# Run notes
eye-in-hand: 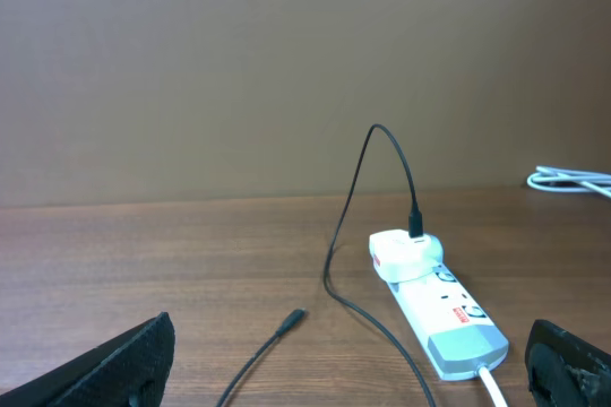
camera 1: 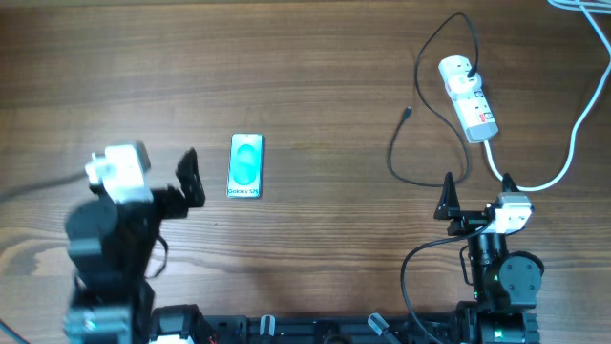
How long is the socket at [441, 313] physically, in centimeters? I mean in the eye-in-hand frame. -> The longest measurement of the socket at [441, 313] is around 15.4 cm.
